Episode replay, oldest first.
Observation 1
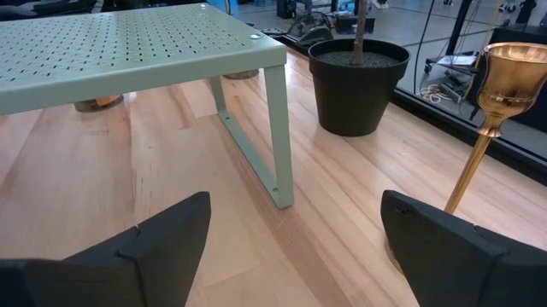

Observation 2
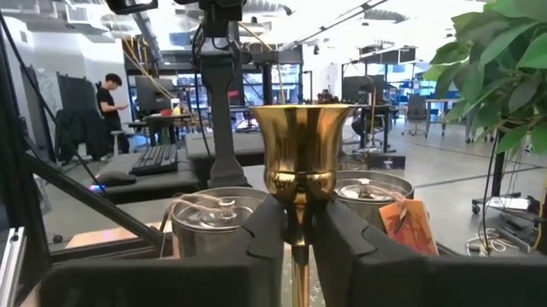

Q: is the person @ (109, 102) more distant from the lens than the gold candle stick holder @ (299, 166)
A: Yes.
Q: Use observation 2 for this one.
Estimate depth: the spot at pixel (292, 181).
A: 8.7 cm.
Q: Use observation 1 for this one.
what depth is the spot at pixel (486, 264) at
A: 6.1 cm.
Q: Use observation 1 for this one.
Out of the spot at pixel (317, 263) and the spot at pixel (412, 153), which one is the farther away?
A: The spot at pixel (412, 153).
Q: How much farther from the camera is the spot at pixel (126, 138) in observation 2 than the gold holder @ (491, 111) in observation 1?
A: 332.5 cm.
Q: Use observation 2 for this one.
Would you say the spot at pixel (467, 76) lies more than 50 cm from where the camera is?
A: No.
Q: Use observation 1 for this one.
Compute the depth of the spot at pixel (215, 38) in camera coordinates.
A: 19.6 cm.
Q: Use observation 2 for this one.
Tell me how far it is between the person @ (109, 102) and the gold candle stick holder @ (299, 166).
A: 407.0 cm.
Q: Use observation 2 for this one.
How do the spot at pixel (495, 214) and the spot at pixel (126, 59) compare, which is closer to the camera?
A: The spot at pixel (495, 214).
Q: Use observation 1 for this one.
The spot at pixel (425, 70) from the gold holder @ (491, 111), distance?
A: 331.9 cm.
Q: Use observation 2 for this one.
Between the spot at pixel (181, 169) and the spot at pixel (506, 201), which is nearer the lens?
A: The spot at pixel (181, 169).
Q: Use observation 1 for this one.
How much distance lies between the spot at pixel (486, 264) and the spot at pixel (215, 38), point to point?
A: 19.3 cm.
